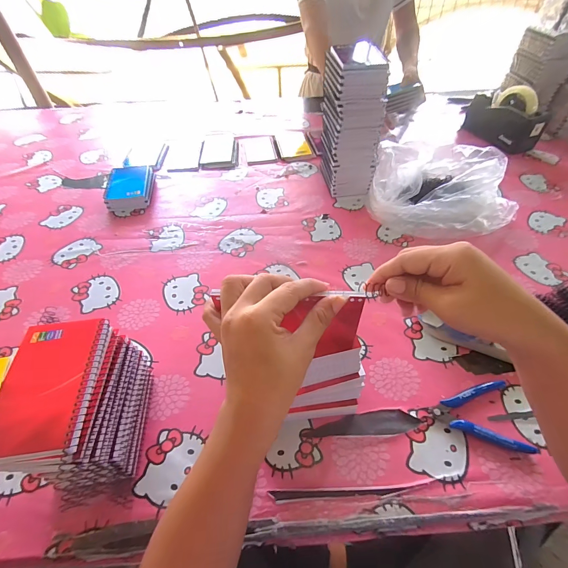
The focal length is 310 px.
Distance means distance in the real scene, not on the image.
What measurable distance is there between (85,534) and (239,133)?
0.932 m

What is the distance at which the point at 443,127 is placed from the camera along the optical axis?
1011mm

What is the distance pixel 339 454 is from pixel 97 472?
0.849 ft

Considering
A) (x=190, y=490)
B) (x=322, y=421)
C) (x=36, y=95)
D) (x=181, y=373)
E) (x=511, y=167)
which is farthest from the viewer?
(x=36, y=95)

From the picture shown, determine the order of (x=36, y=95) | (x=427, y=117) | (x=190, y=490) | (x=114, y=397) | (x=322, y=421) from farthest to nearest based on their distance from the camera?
(x=36, y=95) > (x=427, y=117) > (x=322, y=421) > (x=114, y=397) > (x=190, y=490)

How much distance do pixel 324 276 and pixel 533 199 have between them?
0.550 meters

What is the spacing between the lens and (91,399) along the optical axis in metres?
0.295

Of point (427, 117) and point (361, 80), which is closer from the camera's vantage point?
point (361, 80)

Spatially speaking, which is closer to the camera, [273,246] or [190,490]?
[190,490]

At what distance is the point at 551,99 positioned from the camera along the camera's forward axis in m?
0.912

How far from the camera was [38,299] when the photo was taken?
1.767 feet

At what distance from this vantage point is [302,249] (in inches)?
24.00

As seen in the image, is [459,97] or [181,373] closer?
[181,373]

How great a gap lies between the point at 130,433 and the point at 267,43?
1.717 meters

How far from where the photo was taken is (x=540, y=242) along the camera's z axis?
2.018 feet

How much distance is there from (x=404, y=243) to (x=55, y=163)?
91.5 cm

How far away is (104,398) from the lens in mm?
311

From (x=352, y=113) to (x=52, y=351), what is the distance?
0.600 m

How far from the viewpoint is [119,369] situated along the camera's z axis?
343mm

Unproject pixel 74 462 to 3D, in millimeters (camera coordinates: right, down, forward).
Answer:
(-176, 150, 264)

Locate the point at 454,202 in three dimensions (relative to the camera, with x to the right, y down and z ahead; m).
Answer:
(0.332, -0.158, 0.610)

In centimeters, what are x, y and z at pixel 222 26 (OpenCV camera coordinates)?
(-27.9, -116.6, 141.5)

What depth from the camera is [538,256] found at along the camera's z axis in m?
0.591
